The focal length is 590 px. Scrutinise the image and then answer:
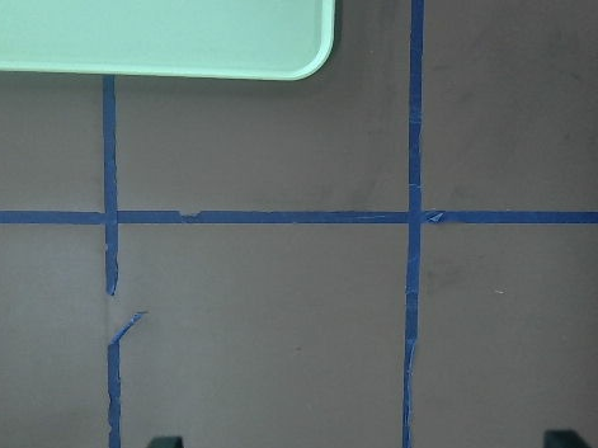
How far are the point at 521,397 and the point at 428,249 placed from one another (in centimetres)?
14.9

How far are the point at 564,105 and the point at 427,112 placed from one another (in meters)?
0.111

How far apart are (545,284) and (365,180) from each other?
0.173 metres

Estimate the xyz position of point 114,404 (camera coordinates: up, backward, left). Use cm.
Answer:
(-14.8, -48.4, 15.1)

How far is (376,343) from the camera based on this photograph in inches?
18.98

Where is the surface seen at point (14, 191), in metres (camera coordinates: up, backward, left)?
(0.026, -0.473, 0.225)

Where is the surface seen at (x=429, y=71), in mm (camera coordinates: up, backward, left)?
(121, -469, -104)

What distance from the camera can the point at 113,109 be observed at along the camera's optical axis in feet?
1.540

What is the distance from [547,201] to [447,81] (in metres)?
0.127

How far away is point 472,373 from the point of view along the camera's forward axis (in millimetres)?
484

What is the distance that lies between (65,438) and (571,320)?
42.9cm

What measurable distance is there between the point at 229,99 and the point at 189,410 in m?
0.255

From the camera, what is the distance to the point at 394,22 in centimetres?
46.6

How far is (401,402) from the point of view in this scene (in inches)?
19.11

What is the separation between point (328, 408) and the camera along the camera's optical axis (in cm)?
48.5

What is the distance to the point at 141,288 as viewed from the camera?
478mm

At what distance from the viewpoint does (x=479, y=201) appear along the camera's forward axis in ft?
1.560

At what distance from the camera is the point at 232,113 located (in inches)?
18.51
